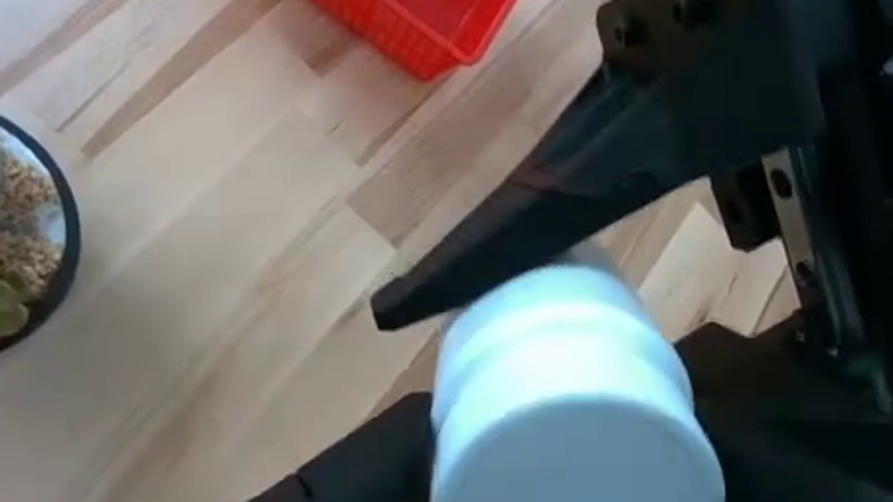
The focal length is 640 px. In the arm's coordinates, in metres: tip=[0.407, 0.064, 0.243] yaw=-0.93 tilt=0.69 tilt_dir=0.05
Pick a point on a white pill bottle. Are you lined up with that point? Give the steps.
White pill bottle: at (575, 469)
Spot straight below the gripper: (330, 448)
Gap right in the picture ≈ -0.016 m (measured in the arm's xy plane; from this camera angle, the point appears right of the landing spot)
Gap up in the picture ≈ -0.005 m
Picture right, in the arm's axes = (cos(yaw), sin(yaw)) = (cos(-0.93), sin(-0.93)) = (0.598, -0.802)
Picture up, in the arm's axes = (-sin(yaw), cos(yaw)) = (0.802, 0.598)
Move = gap right × picture right + gap up × picture up = -0.016 × (0.598, -0.802) + (-0.005) × (0.802, 0.598) = (-0.014, 0.010) m
Target = tip + move = (0.407, 0.064) + (-0.014, 0.010) = (0.393, 0.074) m
Length of the move = √((-0.014)² + 0.010²) = 0.017 m
Lined up (within 0.02 m)? 0.017 < 0.02, so yes
